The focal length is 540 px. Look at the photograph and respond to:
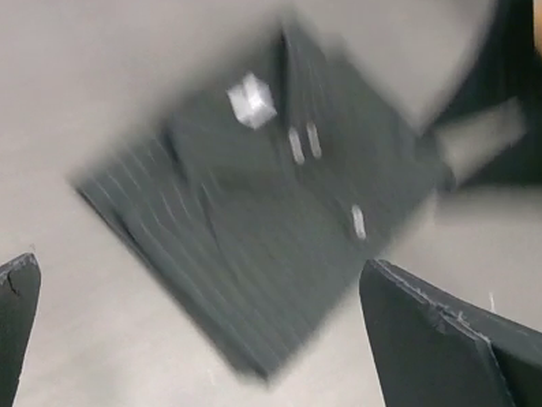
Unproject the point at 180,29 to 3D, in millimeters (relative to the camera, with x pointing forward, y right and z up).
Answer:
(500, -85, 165)

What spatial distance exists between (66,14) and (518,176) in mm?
383

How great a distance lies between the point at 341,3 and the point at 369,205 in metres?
0.24

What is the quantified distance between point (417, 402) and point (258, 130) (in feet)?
1.28

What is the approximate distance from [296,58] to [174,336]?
0.964 ft

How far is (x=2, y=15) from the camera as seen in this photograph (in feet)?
1.43

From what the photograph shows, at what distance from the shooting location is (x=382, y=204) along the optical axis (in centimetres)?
51.4

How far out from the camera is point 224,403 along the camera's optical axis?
0.40m

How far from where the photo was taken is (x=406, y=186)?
0.53 m

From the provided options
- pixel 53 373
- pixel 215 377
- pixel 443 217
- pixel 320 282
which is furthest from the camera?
pixel 443 217

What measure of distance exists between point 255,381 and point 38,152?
0.25 metres

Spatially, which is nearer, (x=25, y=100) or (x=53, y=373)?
(x=53, y=373)

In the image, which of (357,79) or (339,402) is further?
(357,79)

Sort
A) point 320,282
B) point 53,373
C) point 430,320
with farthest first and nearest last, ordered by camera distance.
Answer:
point 320,282, point 53,373, point 430,320

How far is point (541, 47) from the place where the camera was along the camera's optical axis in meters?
0.30

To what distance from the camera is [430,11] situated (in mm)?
642

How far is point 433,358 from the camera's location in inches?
4.25

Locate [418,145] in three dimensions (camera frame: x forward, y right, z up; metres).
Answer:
(0.557, 0.147, 0.059)

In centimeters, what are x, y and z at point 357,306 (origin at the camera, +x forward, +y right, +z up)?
(47.2, 7.3, -8.9)

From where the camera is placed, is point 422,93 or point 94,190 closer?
point 94,190

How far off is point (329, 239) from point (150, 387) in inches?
7.68

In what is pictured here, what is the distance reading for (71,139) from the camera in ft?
1.38

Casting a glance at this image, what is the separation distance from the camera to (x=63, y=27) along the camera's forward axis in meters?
0.45
